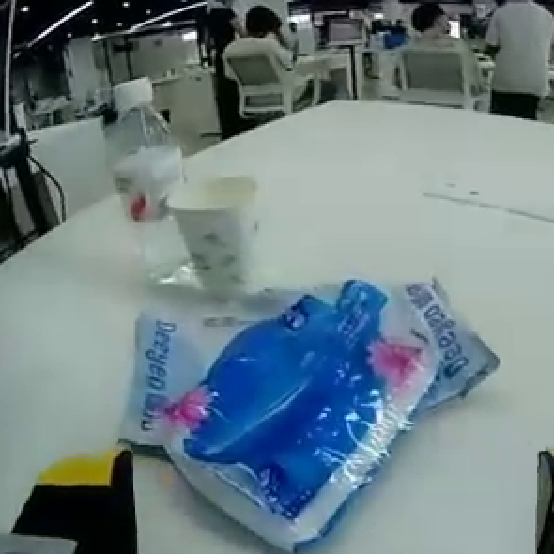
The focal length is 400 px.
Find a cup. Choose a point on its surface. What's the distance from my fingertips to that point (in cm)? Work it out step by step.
Where the fingertips would meet: pixel (367, 448), depth ≈ 12.8 cm
Cup: pixel (211, 209), depth ≈ 26.0 cm
Forward = object depth − fingertip depth = 26.0 − 12.8 = 13.2 cm
Right of the fingertips ≈ -9.6 cm
Down from the fingertips ≈ -10.8 cm
Distance = √(forward² + right² + down²) = √(13.2² + (-9.6)² + (-10.8)²) = 19.6 cm
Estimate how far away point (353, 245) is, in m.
0.373
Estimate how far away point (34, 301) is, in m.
0.327
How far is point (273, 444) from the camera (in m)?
0.165
